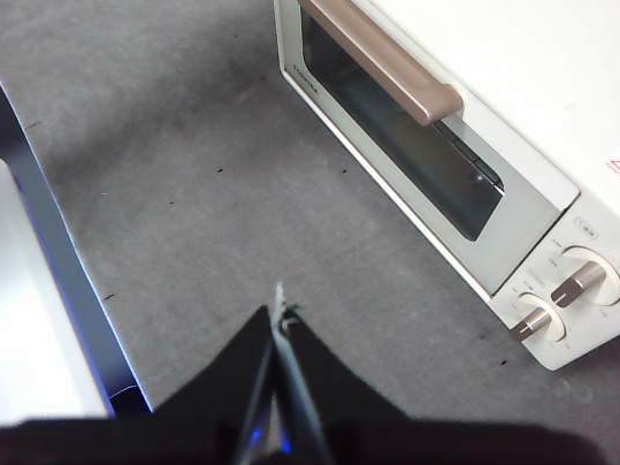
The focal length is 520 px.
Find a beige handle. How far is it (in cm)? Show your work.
Pixel: (379, 52)
Endpoints: (362, 67), (391, 38)
Size in pixels = √((391 − 362)² + (67 − 38)²) = 41 px
Real size ≈ 2.6 cm
Depth = focal length × real size ÷ size in pixels = 520 × 2.6 ÷ 41 = 33.0 cm
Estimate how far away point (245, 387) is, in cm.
8.8
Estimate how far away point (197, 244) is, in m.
0.475
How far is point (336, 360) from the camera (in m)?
0.100
